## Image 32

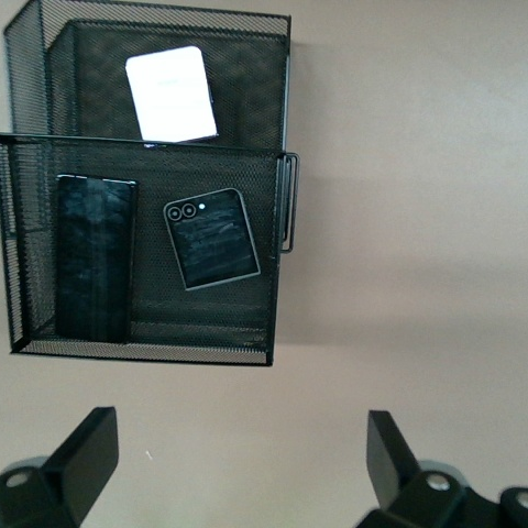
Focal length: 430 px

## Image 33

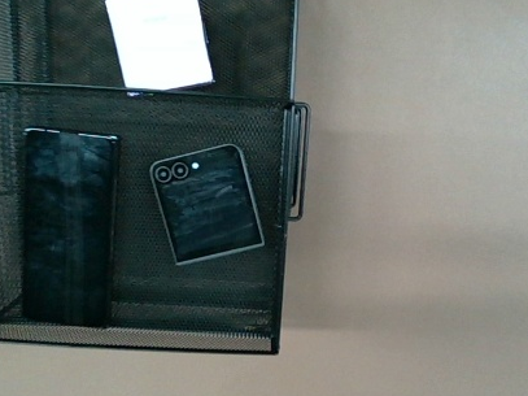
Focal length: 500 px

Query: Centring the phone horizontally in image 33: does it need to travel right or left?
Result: Right
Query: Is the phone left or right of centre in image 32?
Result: Left
